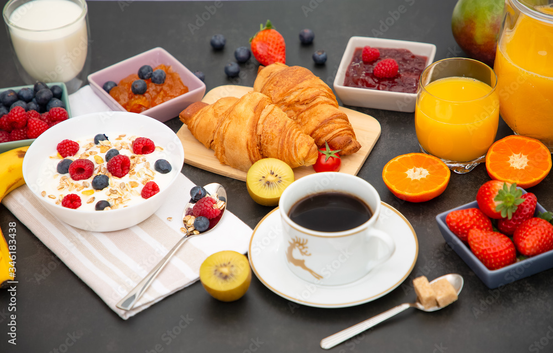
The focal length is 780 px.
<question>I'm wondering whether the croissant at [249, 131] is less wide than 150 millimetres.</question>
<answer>yes</answer>
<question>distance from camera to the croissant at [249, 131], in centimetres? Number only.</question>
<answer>80.4</answer>
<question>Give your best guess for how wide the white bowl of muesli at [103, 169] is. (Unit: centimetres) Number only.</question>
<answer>15.7</answer>
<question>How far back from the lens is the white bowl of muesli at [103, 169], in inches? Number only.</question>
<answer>30.3</answer>
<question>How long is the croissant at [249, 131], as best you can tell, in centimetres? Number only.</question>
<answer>14.8</answer>
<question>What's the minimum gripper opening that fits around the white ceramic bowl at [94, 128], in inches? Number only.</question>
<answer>6.4</answer>
